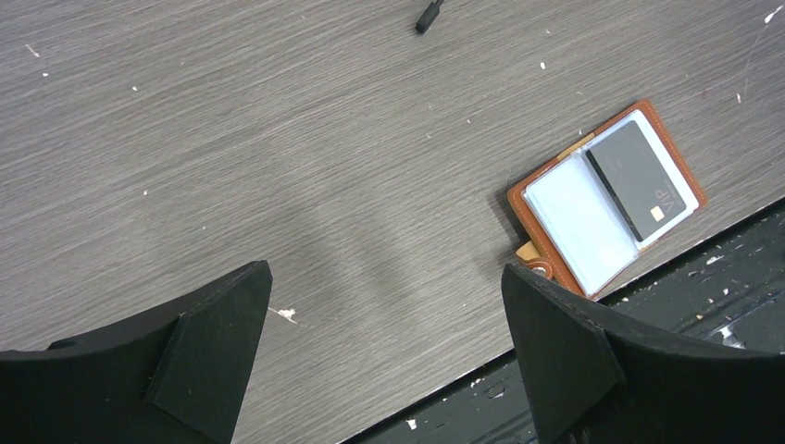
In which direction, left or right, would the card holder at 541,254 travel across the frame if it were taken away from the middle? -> Right.
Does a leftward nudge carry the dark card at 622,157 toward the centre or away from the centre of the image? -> Toward the centre.
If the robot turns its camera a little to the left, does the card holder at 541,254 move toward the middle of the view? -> No.
